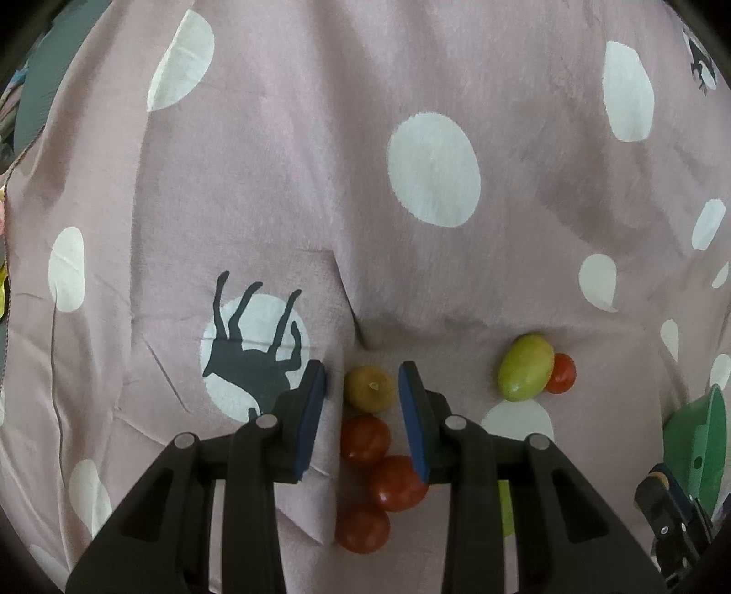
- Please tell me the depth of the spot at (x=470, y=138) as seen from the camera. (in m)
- 0.146m
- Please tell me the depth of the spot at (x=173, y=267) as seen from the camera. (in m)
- 0.134m
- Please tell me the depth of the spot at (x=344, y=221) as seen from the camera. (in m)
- 0.120m
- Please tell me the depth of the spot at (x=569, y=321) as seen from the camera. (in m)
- 0.159m
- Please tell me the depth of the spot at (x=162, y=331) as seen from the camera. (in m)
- 0.139m
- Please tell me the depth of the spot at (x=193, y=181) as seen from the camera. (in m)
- 0.121m
